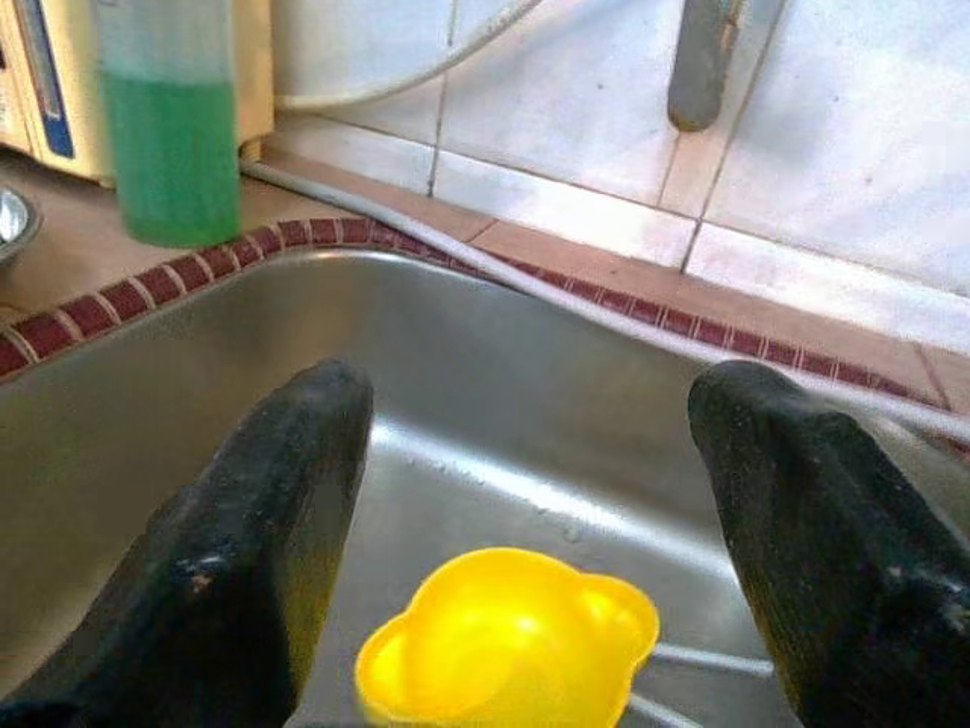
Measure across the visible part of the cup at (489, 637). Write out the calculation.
Real size ≈ 13.4 cm
Opposite edges: (369, 637), (658, 637)
Apparent size = 658 - 369 = 289 px
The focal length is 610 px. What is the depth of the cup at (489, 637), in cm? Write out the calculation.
Distance from the camera = focal length * real size / apparent size = 610 * 13.4 / 289 = 28.3 cm
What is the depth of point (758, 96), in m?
0.351
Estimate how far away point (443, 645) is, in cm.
30.3
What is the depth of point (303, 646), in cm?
7.1
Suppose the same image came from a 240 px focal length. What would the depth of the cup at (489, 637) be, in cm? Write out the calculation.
Distance from the camera = focal length * real size / apparent size = 240 * 13.4 / 289 = 11.1 cm
